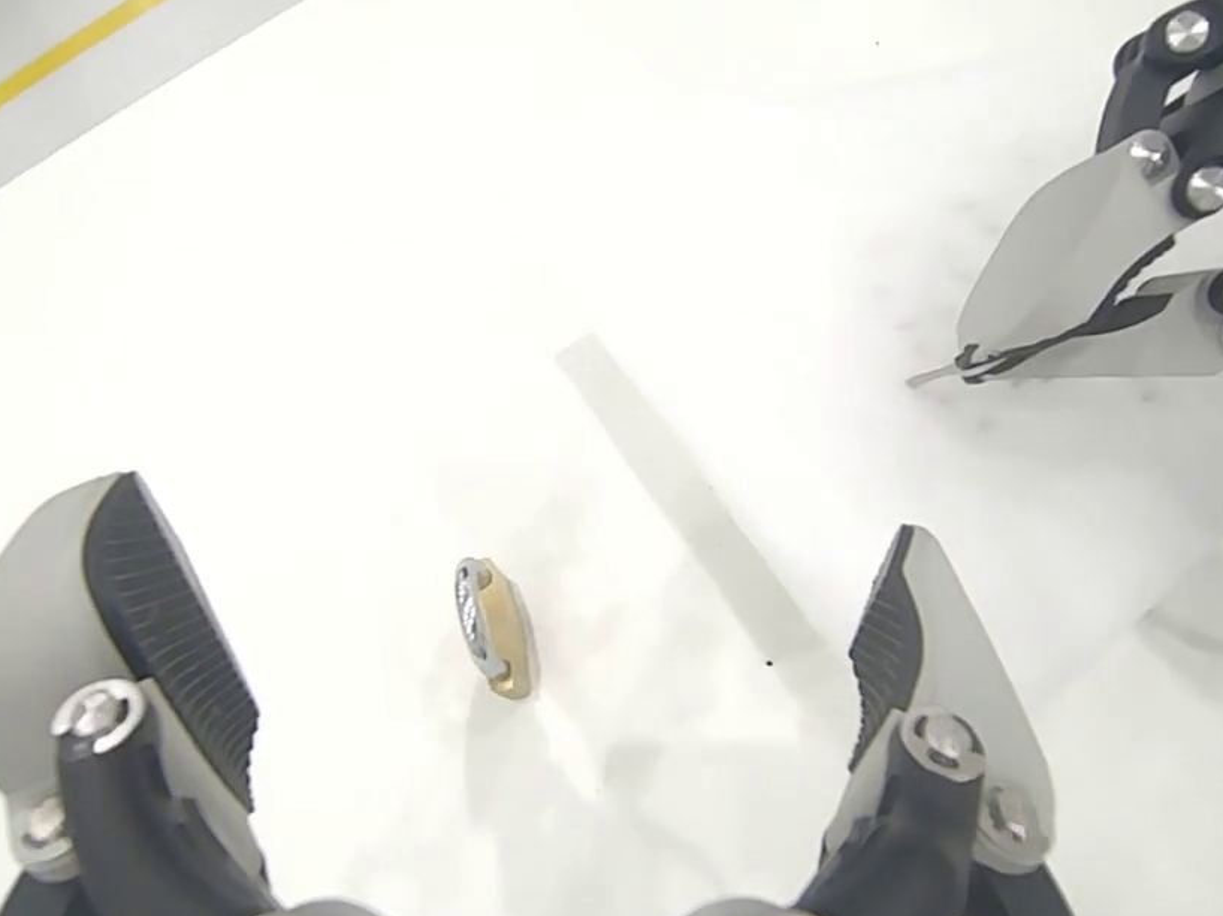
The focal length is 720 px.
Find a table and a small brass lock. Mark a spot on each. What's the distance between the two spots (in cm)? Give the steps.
Table: at (672, 87), depth: about 34.0 cm
Small brass lock: at (495, 647), depth: about 21.1 cm
Difference across the image: about 25.4 cm
Depth difference = 34.0 - 21.1 = 12.9 cm
Distance = sqrt(difference across the image^2 + depth difference^2) = sqrt(25.4^2 + 12.9^2) = 28.5 cm
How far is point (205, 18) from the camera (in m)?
1.556
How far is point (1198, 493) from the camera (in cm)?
24.6
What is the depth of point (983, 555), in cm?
25.1
